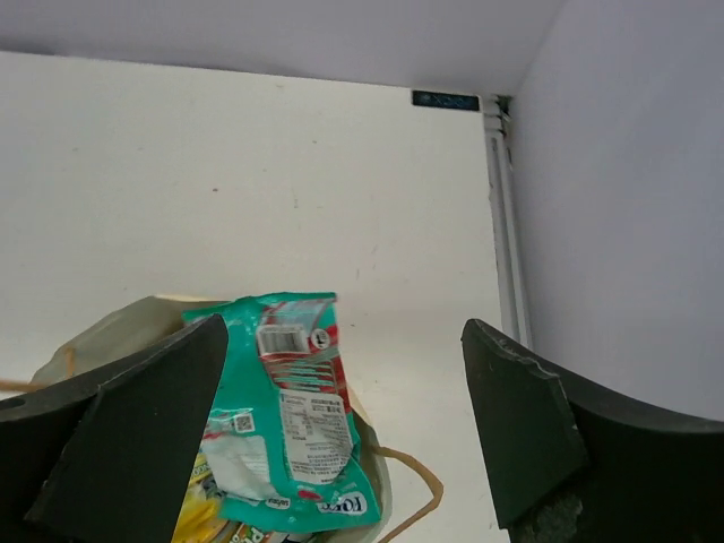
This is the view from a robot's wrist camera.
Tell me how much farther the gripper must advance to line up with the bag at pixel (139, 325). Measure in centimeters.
7.2 centimeters.
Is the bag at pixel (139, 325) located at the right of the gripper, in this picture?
No.
